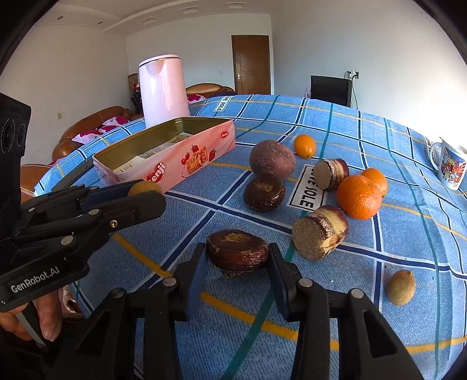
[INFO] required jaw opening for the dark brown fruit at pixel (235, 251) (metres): 0.037
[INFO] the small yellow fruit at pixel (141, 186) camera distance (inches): 4.5
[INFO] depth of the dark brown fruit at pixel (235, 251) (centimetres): 10.0
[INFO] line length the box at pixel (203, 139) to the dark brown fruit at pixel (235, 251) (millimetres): 171
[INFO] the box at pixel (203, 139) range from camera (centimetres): 22.3
